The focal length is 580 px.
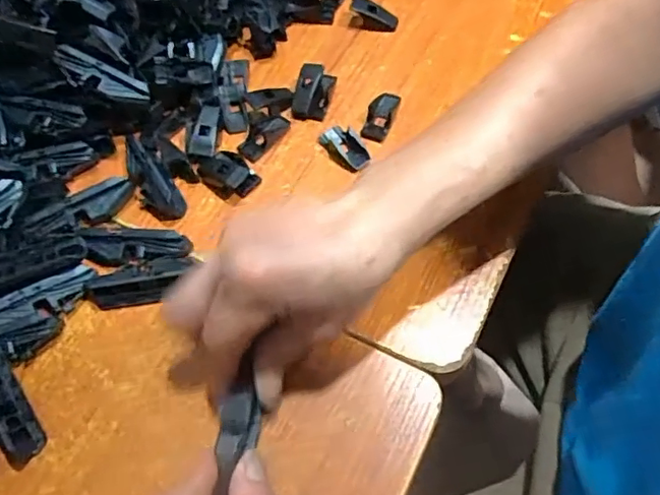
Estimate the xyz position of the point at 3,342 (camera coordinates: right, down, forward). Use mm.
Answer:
(-193, 56, 346)

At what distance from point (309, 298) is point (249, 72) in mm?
252

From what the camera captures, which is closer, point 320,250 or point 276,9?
point 320,250

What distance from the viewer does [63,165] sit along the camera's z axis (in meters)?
0.412

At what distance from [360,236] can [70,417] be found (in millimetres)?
201

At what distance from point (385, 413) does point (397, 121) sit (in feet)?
0.684

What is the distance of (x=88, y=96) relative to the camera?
40.8cm

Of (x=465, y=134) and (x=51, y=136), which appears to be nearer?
(x=465, y=134)

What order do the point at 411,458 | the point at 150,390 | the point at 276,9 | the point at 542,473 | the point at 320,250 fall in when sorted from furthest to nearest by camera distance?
the point at 276,9
the point at 542,473
the point at 150,390
the point at 411,458
the point at 320,250

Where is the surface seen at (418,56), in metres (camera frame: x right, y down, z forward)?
(0.071, -0.152, 0.454)

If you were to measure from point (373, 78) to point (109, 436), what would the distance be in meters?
0.307

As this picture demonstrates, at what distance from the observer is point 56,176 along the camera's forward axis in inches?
16.26

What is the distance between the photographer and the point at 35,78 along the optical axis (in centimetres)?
40.7

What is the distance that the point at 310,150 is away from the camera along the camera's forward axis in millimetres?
413

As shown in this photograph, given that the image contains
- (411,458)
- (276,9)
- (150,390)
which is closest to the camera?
(411,458)

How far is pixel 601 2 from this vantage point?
11.93 inches

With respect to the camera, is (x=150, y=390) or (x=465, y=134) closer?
(x=465, y=134)

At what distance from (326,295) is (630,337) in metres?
0.165

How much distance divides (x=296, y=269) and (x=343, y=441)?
4.23 inches

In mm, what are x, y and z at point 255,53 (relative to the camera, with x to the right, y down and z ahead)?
(-59, -156, 462)

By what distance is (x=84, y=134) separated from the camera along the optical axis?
40.3 cm

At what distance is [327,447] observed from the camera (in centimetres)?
31.7

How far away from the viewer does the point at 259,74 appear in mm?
460
